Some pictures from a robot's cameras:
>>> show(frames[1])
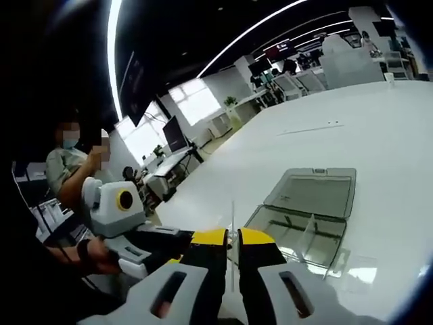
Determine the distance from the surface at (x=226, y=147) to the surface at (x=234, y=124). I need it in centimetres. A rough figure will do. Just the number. 377
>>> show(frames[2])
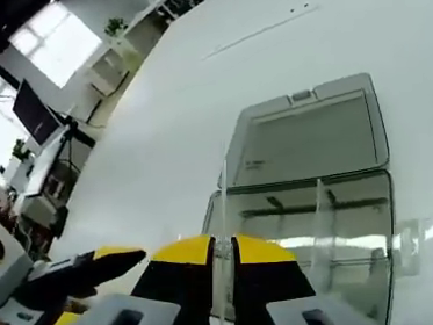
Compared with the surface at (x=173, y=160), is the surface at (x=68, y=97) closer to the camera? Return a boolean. false
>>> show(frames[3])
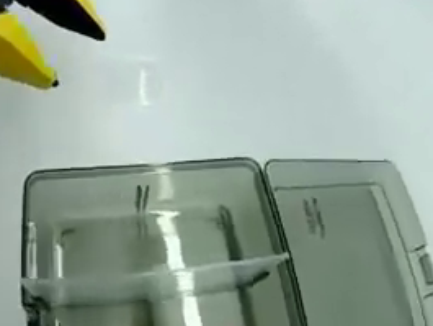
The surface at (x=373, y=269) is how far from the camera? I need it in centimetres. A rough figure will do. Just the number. 20
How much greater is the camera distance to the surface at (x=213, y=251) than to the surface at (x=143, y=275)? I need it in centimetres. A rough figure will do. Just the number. 6
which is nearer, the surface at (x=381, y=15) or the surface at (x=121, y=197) surface at (x=121, y=197)
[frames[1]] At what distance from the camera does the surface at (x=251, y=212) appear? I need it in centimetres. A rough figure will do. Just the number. 32
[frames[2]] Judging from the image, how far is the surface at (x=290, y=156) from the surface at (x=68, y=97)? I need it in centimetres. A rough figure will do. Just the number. 504
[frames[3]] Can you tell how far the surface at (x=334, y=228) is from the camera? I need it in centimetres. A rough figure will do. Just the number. 20
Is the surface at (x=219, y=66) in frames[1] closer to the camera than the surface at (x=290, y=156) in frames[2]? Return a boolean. false
